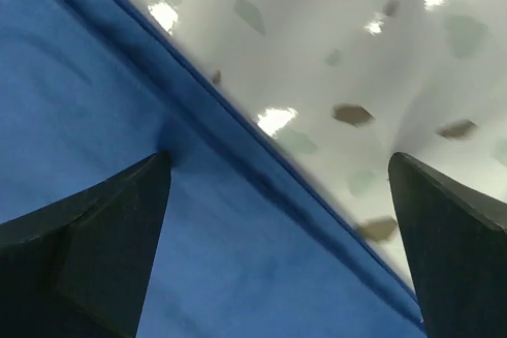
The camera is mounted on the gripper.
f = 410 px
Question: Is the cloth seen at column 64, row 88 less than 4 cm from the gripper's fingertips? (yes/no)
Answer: no

